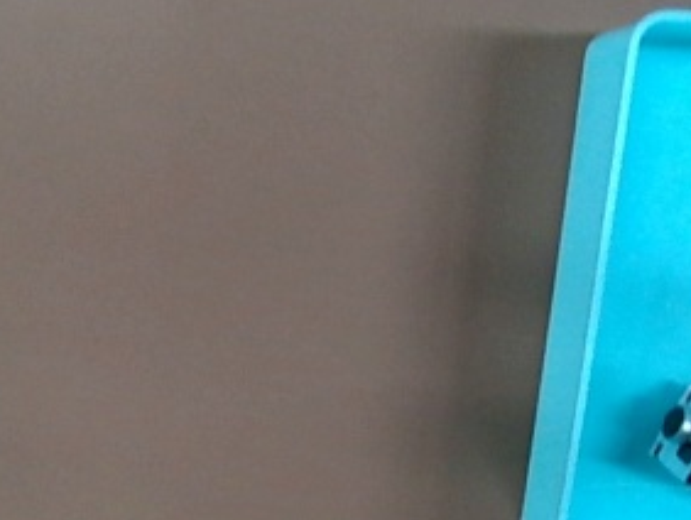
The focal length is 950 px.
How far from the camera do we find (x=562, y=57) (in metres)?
0.529

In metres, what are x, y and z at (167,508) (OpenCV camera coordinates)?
(-0.111, 0.156, 0.580)

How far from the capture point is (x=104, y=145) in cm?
52.9

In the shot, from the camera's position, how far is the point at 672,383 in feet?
1.882

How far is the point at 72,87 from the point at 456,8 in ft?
0.702

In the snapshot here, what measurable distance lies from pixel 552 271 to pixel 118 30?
10.97 inches

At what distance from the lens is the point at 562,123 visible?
537 mm

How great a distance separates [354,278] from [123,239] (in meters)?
0.135

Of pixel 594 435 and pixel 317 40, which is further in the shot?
pixel 594 435

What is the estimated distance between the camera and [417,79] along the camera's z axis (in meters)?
0.529

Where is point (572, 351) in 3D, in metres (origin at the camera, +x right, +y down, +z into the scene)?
(0.109, 0.045, 0.469)

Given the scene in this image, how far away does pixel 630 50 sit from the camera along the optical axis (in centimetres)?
41.7

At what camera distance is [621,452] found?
22.94 inches

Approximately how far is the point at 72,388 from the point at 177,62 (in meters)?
0.204

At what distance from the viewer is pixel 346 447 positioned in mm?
576

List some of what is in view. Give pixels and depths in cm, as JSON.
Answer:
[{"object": "bin", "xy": [574, 432], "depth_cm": 44.7}]

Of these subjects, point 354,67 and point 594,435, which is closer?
point 354,67
